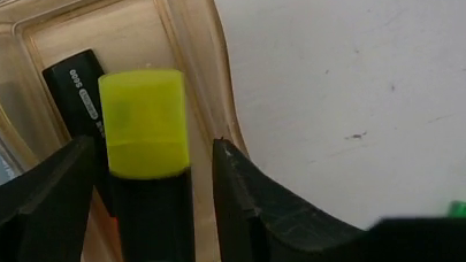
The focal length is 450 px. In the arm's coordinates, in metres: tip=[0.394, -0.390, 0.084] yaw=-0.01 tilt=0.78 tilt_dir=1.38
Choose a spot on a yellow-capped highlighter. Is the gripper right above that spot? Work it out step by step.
Yellow-capped highlighter: pixel (157, 254)
Going straight down, the gripper lands at: (151, 148)
Error right in the image ≈ 0.002 m
Error up in the image ≈ -0.038 m
Image right, in the arm's axes = (cos(yaw), sin(yaw)) = (cos(-0.01), sin(-0.01)) = (1.000, -0.010)
Image up, in the arm's axes = (-sin(yaw), cos(yaw)) = (0.010, 1.000)
Move = error right × image right + error up × image up = 0.002 × (1.000, -0.010) + (-0.038) × (0.010, 1.000) = (0.002, -0.038) m
Target = tip + move = (0.394, -0.390) + (0.002, -0.038) = (0.396, -0.428) m
Length of the move = √(0.002² + (-0.038)²) = 0.038 m
Lined up (within 0.02 m)? 0.038 ≥ 0.02, so no
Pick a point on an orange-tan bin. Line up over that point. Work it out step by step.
Orange-tan bin: pixel (193, 13)
Going straight down, the gripper lands at: (151, 148)
Error right in the image ≈ 0.029 m
Error up in the image ≈ 0.048 m
Image right, in the arm's axes = (cos(yaw), sin(yaw)) = (cos(-0.01), sin(-0.01)) = (1.000, -0.010)
Image up, in the arm's axes = (-sin(yaw), cos(yaw)) = (0.010, 1.000)
Move = error right × image right + error up × image up = 0.029 × (1.000, -0.010) + 0.048 × (0.010, 1.000) = (0.029, 0.048) m
Target = tip + move = (0.394, -0.390) + (0.029, 0.048) = (0.423, -0.342) m
Length of the move = √(0.029² + 0.048²) = 0.056 m
Lined up to begin with (within 0.02 m)? 0.056 ≥ 0.02, so no
